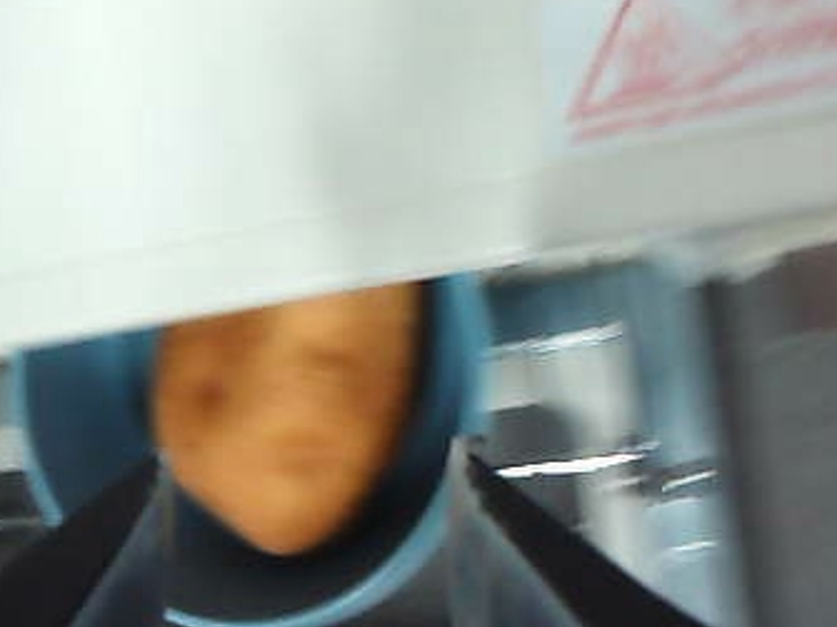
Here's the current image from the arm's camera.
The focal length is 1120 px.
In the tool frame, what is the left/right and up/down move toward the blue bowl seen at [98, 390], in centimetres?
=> 5.8 to the left, then 6.4 down
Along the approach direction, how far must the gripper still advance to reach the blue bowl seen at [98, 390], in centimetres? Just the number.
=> 14.6
